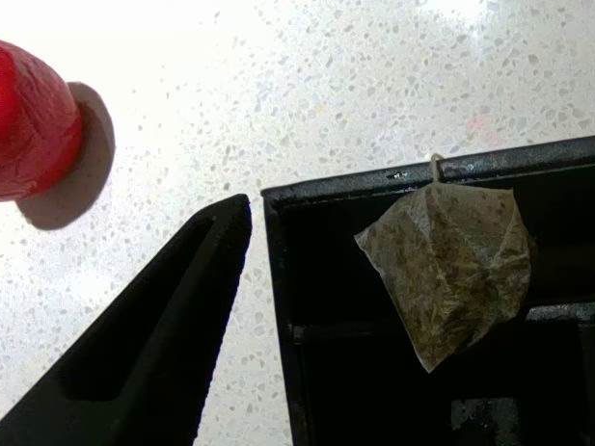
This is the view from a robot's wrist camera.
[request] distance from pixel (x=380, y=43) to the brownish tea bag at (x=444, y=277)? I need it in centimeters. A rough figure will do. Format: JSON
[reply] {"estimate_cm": 16}
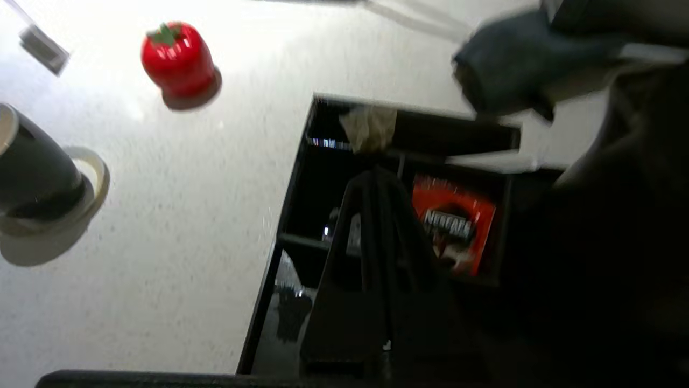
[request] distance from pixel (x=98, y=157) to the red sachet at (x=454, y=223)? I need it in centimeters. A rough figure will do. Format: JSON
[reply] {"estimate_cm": 39}
